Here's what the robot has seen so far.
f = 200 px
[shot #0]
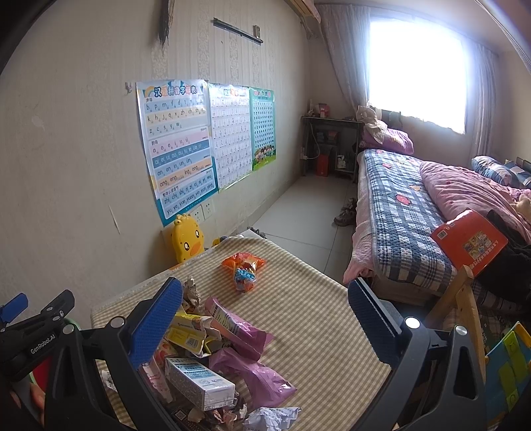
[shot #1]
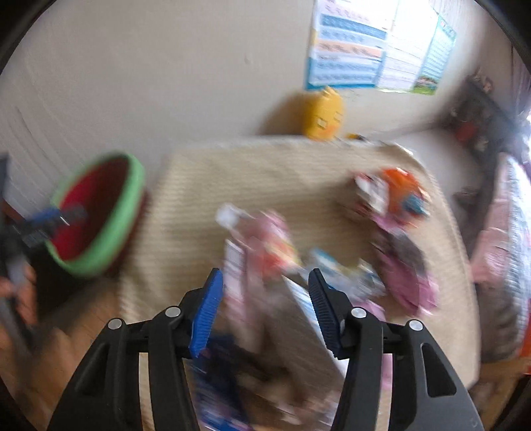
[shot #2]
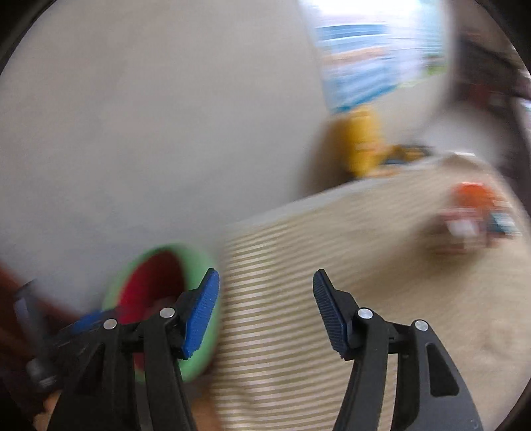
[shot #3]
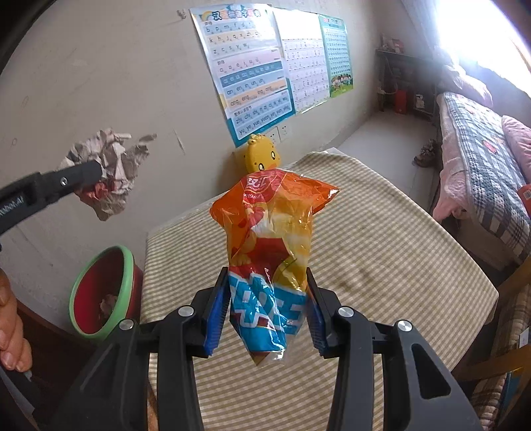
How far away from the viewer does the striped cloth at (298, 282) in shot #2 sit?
24.8 centimetres
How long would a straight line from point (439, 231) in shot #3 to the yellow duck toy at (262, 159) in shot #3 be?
64.7 centimetres
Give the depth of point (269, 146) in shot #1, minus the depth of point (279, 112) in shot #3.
-48.9 centimetres
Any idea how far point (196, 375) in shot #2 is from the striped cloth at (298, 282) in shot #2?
19.2 centimetres
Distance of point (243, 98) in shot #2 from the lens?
37.8 centimetres
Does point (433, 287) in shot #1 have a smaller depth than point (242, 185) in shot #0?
yes
